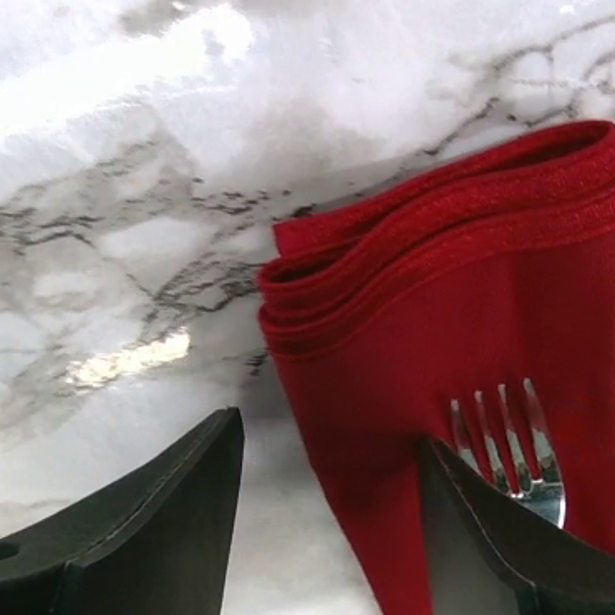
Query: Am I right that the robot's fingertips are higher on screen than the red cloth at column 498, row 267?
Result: No.
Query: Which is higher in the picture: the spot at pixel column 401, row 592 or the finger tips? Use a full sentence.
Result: The finger tips are higher in the picture.
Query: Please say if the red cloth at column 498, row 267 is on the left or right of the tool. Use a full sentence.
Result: Relative to the end effector, the red cloth at column 498, row 267 falls on the right.
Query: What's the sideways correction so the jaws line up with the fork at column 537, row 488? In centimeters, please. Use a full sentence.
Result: For the fingers to line up with the fork at column 537, row 488, the hand should shift 5.2 cm to the right.
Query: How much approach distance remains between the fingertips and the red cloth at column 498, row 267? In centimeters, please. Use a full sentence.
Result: The along-axis distance from the fingertips to the red cloth at column 498, row 267 works out to 1.9 cm.
